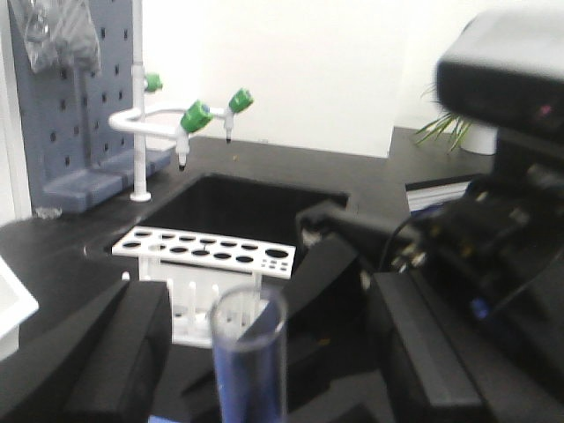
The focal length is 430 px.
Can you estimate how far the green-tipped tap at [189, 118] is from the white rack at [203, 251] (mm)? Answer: 283 mm or so.
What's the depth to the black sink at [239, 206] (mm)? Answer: 1168 mm from the camera.
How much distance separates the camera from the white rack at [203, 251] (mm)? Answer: It's roughly 548 mm from the lens.
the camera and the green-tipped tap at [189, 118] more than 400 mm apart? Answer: Yes.
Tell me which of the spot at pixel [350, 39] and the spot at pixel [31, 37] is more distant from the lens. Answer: The more distant is the spot at pixel [350, 39].
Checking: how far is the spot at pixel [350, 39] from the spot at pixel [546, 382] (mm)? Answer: I'd say 1389 mm.
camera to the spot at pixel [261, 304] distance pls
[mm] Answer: Around 143 mm.
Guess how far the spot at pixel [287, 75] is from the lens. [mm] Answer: Close to 1474 mm.
